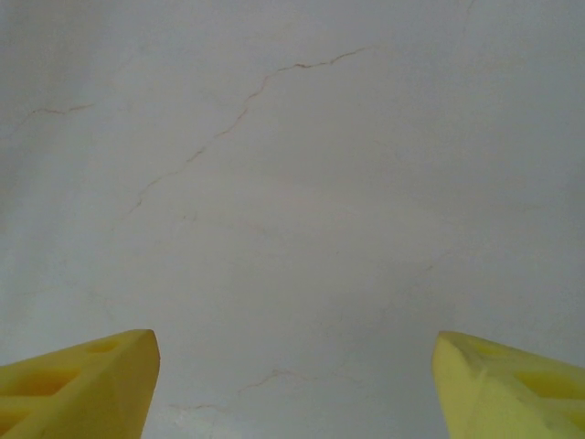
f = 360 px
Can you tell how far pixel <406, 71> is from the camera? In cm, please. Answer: Depth: 23.3 centimeters.
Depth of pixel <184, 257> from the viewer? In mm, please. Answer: 260 millimeters, roughly.
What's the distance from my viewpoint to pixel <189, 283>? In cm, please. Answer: Roughly 25.5 centimeters from the viewpoint.
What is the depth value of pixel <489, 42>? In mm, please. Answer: The depth is 220 millimeters.
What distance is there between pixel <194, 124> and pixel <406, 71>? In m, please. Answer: I'd say 0.157 meters.
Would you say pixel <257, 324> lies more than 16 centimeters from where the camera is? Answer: yes
